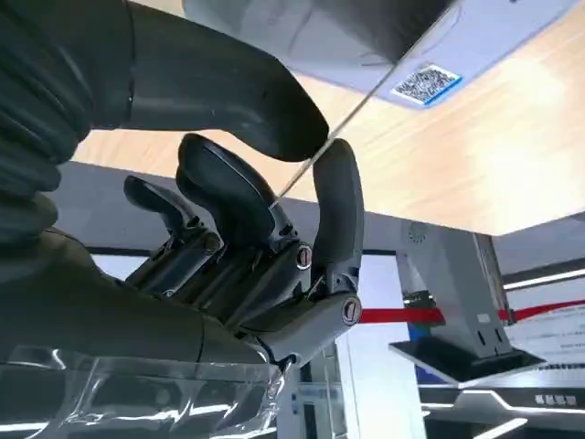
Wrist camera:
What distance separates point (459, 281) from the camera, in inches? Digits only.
53.9
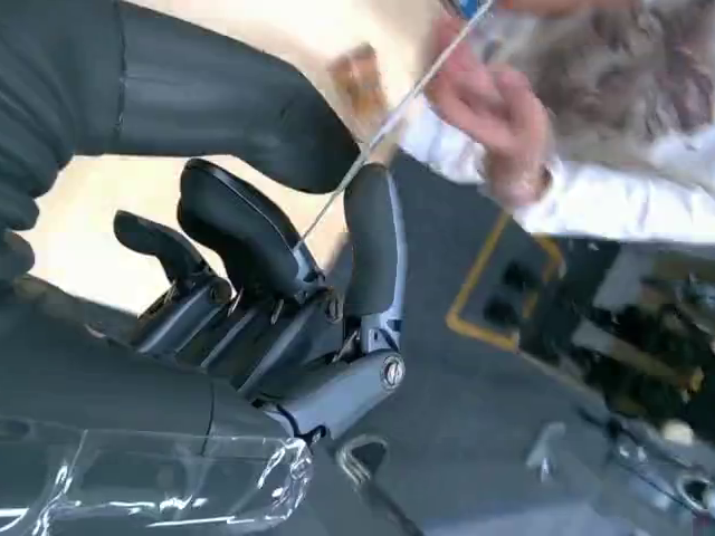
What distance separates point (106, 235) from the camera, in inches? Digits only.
15.4
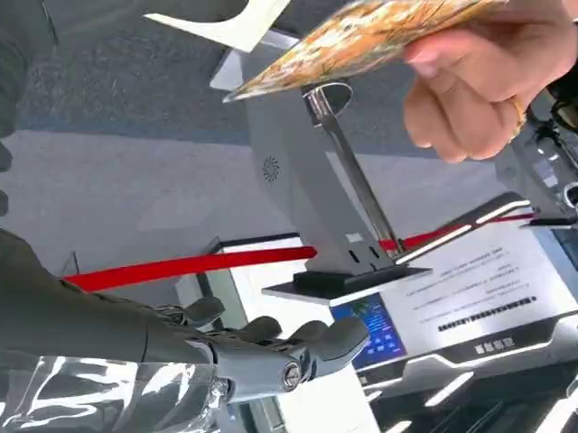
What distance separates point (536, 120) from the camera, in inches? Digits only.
73.4
